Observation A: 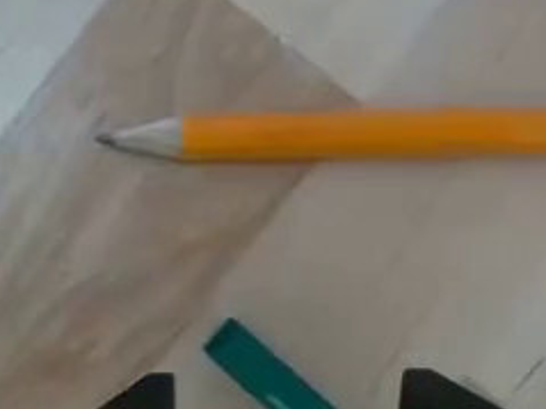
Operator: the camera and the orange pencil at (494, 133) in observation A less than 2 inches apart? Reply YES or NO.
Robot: NO.
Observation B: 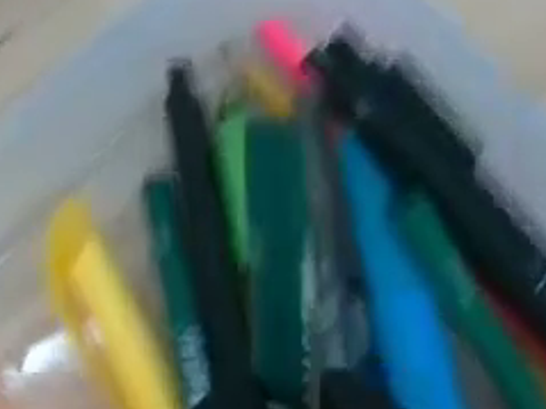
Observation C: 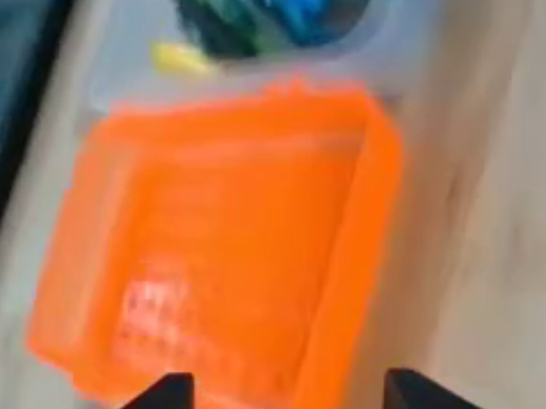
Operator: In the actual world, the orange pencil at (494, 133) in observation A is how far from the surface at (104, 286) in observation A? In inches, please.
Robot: Best guess: 2.8 inches.
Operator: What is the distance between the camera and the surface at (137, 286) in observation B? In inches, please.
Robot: I'd say 6.6 inches.
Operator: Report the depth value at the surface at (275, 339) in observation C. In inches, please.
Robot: Depth: 11.6 inches.
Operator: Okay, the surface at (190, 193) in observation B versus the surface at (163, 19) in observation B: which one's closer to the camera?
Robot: Looks like the surface at (190, 193) in observation B.
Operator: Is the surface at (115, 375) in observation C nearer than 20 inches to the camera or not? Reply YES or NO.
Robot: YES.
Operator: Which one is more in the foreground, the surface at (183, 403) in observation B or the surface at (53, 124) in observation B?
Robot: the surface at (183, 403) in observation B
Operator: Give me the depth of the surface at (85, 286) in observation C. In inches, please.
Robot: It's roughly 15.9 inches from the lens.
